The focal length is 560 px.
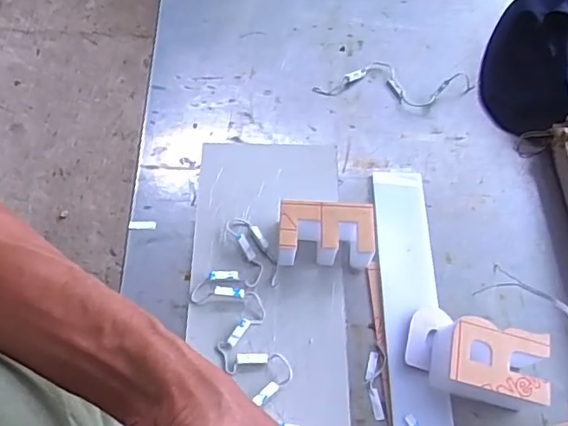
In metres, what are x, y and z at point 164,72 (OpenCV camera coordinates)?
(-0.133, -0.156, 0.619)

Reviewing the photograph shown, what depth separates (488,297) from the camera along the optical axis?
51.9cm

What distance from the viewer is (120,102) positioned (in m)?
1.52

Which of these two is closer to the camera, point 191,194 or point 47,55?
point 191,194

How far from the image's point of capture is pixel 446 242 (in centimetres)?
54.2

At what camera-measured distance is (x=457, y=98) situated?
2.064 ft

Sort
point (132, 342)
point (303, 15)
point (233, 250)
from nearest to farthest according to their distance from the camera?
1. point (132, 342)
2. point (233, 250)
3. point (303, 15)

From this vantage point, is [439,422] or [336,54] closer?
[439,422]

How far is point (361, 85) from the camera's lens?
628 mm

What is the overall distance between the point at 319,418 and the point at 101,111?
1262 millimetres

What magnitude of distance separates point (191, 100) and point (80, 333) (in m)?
0.36

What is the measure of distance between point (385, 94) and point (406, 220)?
6.37 inches

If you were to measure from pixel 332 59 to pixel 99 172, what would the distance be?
95.4cm

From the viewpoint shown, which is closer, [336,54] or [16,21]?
[336,54]

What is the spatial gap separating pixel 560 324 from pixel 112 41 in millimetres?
1481

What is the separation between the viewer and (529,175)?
590mm

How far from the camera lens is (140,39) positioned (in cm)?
161.7

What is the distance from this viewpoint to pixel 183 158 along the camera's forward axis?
570 millimetres

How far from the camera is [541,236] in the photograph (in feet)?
1.81

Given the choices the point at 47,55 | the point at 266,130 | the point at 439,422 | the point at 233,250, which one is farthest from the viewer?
the point at 47,55

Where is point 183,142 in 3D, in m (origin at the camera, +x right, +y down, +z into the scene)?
(-0.103, -0.073, 0.579)

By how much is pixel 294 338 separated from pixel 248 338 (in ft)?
0.13

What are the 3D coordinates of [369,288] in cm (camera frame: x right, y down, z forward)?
(7.8, 6.9, 51.5)
